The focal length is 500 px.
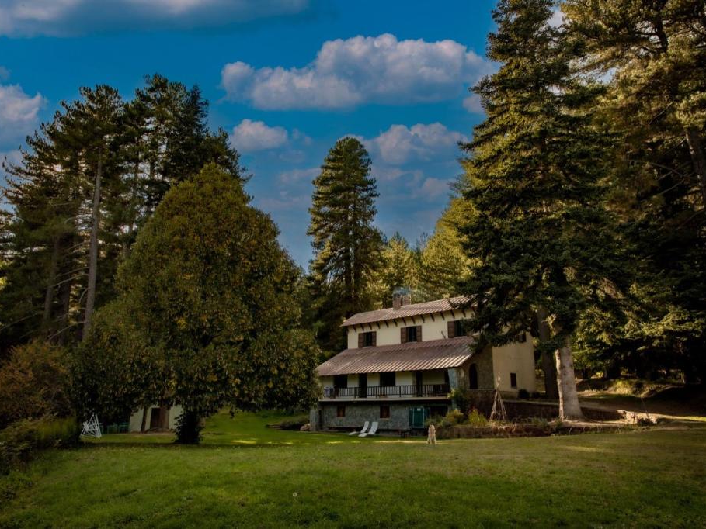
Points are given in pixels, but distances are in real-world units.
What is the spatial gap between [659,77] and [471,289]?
49.2ft

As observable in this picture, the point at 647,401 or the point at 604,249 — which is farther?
the point at 647,401

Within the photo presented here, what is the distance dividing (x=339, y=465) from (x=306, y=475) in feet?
4.30

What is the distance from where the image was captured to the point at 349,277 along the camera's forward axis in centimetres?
5028

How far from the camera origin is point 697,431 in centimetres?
1733

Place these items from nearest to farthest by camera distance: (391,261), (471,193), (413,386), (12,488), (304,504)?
(304,504)
(12,488)
(471,193)
(413,386)
(391,261)

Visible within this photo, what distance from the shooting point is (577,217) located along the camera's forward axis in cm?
2324

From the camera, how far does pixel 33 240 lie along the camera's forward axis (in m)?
33.0

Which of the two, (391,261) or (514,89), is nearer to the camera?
(514,89)

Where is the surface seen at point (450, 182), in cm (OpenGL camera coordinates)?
(888, 749, -4528)

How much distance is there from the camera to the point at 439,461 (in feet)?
39.6

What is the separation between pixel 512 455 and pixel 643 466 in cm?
306

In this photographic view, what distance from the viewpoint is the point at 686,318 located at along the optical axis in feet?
81.2

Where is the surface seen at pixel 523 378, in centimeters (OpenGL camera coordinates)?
(1248, -837, -3614)

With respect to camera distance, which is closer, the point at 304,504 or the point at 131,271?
the point at 304,504

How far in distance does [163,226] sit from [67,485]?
10843mm

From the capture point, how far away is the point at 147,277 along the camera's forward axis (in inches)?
766

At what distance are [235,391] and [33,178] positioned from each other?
31842 millimetres

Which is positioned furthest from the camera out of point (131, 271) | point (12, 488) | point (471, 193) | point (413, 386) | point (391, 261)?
point (391, 261)

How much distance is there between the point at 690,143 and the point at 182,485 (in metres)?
29.3

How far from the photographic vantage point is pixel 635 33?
2708 cm

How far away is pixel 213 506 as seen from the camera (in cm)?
925

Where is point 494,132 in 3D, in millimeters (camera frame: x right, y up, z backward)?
(7859, 7360, -27516)
